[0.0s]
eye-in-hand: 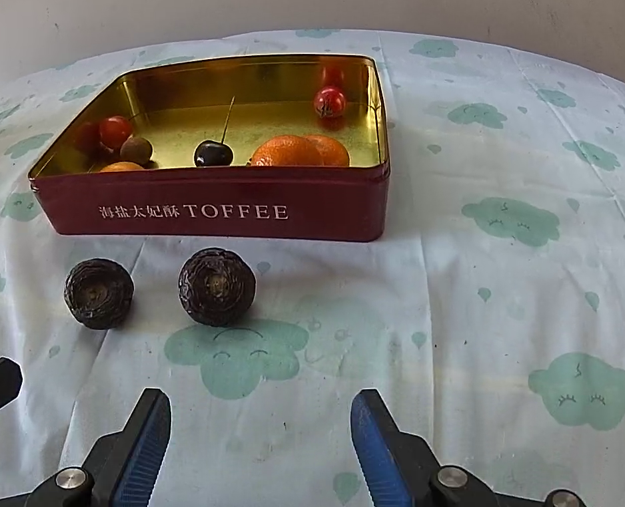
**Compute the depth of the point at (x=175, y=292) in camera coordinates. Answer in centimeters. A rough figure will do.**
roughly 22 cm

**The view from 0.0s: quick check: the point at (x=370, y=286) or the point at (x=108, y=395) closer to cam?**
the point at (x=108, y=395)

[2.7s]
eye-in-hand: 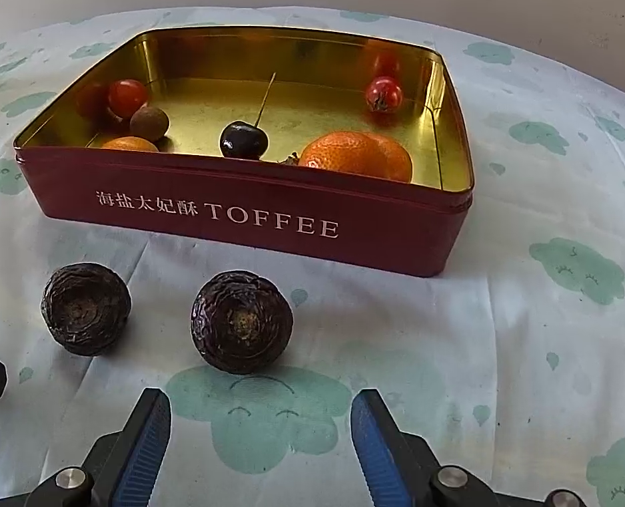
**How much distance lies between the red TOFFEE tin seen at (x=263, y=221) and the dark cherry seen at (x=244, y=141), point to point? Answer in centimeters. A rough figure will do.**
roughly 7 cm

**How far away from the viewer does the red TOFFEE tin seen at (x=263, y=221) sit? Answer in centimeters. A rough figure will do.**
roughly 18 cm

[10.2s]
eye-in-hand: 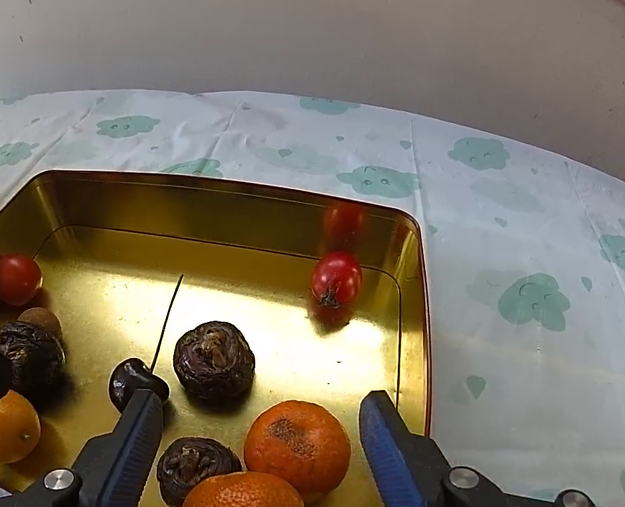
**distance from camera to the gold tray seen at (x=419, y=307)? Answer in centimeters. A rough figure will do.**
roughly 18 cm

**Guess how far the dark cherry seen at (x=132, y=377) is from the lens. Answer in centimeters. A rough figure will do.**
roughly 16 cm

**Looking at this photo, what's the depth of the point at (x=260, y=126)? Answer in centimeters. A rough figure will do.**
roughly 36 cm

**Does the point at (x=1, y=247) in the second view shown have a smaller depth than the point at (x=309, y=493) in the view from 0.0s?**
no

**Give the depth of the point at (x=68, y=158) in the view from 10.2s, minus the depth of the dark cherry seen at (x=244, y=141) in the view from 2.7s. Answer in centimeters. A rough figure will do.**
9 cm

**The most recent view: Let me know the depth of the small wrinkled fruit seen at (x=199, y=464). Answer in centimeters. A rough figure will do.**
roughly 14 cm

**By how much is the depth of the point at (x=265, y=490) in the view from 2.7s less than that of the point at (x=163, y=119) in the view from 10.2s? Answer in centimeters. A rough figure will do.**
24 cm

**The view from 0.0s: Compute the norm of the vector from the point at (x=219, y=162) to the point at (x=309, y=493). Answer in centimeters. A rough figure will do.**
roughly 22 cm

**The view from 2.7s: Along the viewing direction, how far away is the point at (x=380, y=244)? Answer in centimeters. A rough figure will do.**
roughly 18 cm

